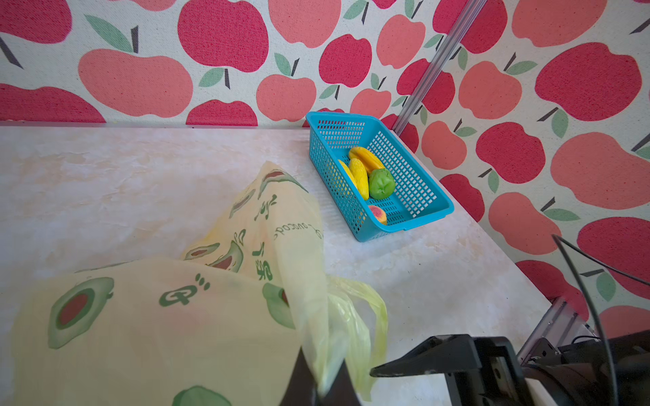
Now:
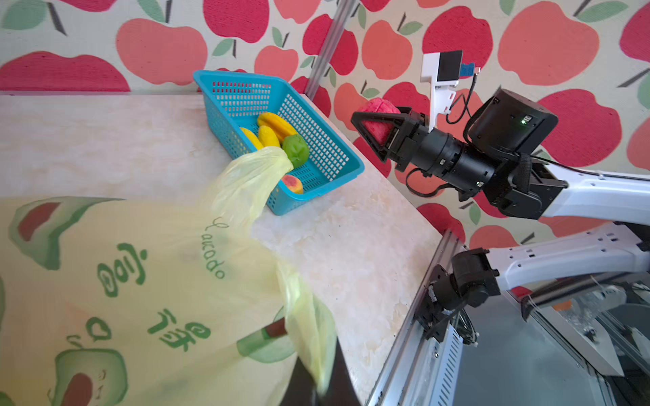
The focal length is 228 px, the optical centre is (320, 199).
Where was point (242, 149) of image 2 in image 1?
[336, 178]
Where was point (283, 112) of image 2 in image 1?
[372, 147]
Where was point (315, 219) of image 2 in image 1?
[394, 252]
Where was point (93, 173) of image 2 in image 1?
[230, 185]
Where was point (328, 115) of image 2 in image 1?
[415, 151]
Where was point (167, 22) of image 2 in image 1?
[292, 76]
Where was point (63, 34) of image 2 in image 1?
[228, 87]
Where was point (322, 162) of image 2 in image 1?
[406, 197]
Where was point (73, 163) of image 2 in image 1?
[220, 177]
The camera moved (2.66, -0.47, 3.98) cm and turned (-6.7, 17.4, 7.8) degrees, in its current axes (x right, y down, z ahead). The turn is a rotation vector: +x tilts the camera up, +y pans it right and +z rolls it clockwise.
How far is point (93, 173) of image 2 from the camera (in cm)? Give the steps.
Same point in image 1: (230, 185)
Lens distortion: small
Corrected for the turn = (230, 185) rotated by (6.7, -17.4, -7.8) degrees = (131, 173)
Parallax in x = 131 - 93 = 38 px
Pixels from centre = 131 - 320 = -189 px
Depth = (focal length * move right - pixels from centre * move ahead) / parallax = (228 * 2.66 - (-189) * 3.98) / 38 = (606.48 - (-752.22)) / 38 = 1358.7 / 38 = 35.8 cm
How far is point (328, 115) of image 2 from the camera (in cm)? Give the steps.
Same point in image 1: (415, 151)
Lens distortion: small
Corrected for the turn = (415, 151) rotated by (6.7, -17.4, -7.8) degrees = (334, 119)
Parallax in x = 334 - 328 = 6 px, too small to triangulate
Depth by eye ~ 94.1 cm
